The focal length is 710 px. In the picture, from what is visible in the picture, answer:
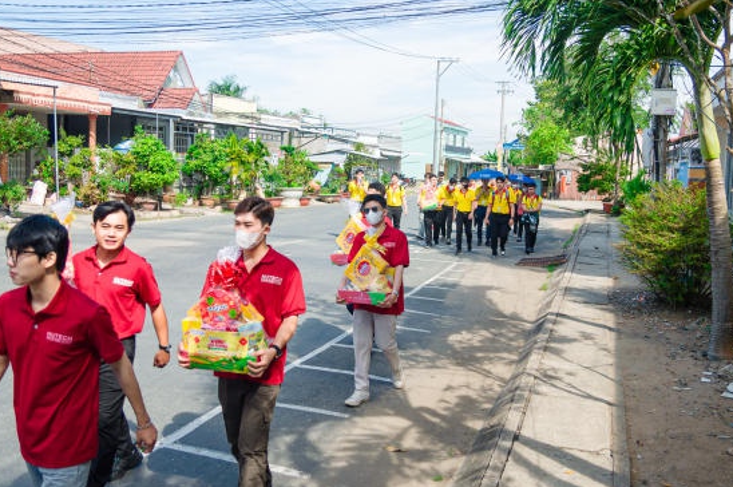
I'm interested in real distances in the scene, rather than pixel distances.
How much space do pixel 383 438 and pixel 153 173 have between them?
20.1 meters

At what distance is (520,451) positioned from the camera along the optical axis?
484 cm

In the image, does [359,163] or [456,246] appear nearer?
[456,246]

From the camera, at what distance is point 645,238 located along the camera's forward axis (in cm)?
909

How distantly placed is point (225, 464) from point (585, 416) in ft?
9.12

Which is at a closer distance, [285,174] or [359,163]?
[285,174]

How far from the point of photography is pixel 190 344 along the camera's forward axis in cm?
372

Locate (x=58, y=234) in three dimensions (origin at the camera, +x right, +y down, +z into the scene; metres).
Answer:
(-1.23, -0.04, 2.91)

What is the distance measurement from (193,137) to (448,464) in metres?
31.9

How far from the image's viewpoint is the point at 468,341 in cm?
855

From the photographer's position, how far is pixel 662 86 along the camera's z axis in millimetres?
12683

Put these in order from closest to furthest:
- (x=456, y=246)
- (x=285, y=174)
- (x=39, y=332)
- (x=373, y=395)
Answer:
(x=39, y=332)
(x=373, y=395)
(x=456, y=246)
(x=285, y=174)

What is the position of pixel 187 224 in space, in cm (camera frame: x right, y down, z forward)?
(-527, -58, 2129)

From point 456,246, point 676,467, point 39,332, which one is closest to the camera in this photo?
point 39,332

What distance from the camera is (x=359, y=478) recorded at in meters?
4.75

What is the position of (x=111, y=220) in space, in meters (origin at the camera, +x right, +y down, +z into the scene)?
(-1.47, -0.14, 4.18)

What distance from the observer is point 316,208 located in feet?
103

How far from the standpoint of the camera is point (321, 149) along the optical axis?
192 ft

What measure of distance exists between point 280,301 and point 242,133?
35967 millimetres

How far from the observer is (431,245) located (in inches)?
715

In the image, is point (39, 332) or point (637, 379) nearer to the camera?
point (39, 332)

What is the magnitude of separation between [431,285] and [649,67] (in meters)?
5.30

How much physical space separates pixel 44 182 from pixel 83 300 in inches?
835
